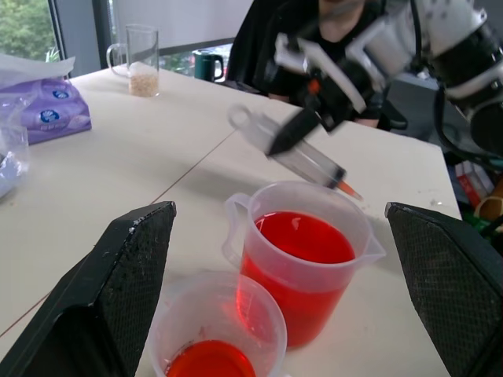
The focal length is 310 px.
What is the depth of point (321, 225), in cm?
25.6
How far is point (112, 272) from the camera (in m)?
0.061
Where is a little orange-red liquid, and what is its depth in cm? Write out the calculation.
Location: (208, 357)
Edges: (175, 358), (247, 358)
Size in pixels = 247 - 175 = 72 px
Physical size ≈ 4.6 cm
Distance from the camera = focal length × physical size / size in pixels = 310 × 4.6 / 72 = 19.8 cm
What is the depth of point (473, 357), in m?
0.062
